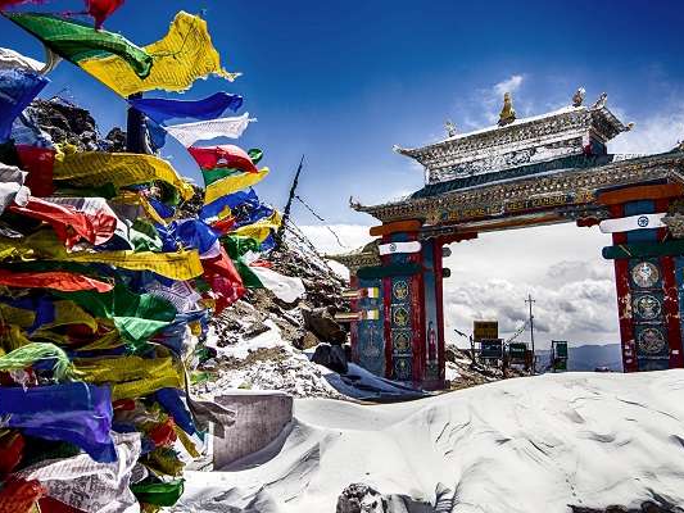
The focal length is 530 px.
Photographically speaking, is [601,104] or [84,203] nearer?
[84,203]

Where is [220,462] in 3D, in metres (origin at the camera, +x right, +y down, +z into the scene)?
(-1.62, 2.75, 7.07)

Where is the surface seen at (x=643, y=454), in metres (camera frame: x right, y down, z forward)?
(3.09, 2.03, 5.30)

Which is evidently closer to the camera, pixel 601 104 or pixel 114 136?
pixel 601 104

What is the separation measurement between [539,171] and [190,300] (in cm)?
1301

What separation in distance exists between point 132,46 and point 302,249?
31.2 meters

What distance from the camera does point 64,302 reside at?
7.32 ft

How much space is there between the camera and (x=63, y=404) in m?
1.87

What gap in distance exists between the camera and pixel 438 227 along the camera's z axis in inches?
606

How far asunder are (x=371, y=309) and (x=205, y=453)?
9424mm

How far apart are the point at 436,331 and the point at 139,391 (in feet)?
45.7

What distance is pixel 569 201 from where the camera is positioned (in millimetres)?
13164

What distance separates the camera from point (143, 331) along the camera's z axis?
7.03 ft

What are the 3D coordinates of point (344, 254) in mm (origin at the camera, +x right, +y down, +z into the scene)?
(90, -62, 17068)

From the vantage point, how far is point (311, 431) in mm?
6961

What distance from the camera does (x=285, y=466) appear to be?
647 centimetres

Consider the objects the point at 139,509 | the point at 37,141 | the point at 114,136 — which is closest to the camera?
the point at 37,141

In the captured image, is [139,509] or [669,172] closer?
[139,509]

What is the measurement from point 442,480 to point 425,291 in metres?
10.5

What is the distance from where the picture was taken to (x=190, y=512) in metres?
5.60

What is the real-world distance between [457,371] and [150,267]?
18701 mm

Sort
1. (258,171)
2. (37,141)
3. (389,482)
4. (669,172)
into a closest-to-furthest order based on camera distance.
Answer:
1. (37,141)
2. (258,171)
3. (389,482)
4. (669,172)

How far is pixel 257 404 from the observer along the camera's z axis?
24.4ft
